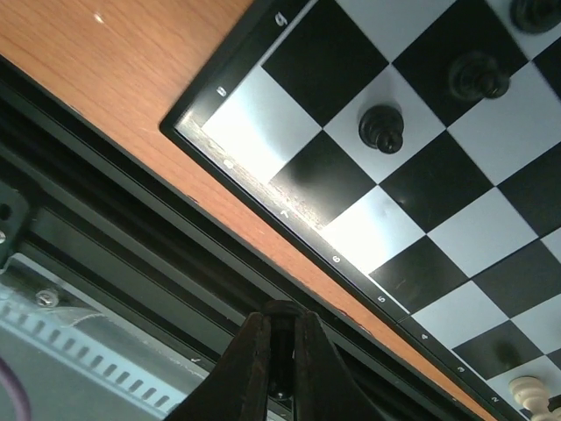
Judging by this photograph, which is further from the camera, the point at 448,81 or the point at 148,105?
the point at 148,105

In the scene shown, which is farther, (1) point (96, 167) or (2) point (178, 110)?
(1) point (96, 167)

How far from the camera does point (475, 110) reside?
11.9 centimetres

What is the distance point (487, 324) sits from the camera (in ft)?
0.534

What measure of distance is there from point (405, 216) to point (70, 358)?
0.779 ft

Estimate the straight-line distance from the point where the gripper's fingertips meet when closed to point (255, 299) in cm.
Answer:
11.0

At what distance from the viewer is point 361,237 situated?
0.483 feet

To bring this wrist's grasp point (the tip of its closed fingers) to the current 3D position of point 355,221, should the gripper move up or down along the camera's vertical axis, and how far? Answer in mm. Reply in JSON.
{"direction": "up", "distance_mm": 29}

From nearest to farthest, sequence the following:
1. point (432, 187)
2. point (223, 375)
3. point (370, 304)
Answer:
point (223, 375)
point (432, 187)
point (370, 304)

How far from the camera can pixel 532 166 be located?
12.6cm

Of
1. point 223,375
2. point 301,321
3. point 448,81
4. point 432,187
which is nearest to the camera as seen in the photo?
point 223,375

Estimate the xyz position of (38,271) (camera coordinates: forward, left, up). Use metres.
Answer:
(0.199, 0.142, -0.036)

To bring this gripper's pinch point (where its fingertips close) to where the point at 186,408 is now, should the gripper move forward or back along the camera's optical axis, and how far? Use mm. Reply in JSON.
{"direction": "back", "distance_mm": 44}

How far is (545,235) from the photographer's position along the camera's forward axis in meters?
0.138

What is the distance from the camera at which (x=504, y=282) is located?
0.494ft

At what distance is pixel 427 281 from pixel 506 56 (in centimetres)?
9.4

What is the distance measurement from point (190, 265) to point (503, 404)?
0.191 meters

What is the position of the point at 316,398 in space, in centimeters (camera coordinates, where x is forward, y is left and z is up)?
(5.4, -0.6, -3.0)

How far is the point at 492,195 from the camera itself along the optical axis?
0.133 meters

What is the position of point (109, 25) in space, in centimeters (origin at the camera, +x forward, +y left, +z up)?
(13.3, 6.7, 7.2)

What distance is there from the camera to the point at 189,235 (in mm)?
199

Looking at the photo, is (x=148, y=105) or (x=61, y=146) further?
(x=61, y=146)

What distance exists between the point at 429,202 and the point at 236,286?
11.7 cm

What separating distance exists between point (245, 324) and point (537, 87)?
0.121m

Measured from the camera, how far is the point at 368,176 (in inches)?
5.29

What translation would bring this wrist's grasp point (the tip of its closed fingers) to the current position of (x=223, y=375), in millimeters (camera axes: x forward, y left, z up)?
(-35, 11, 5)

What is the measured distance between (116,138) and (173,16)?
5.8 centimetres
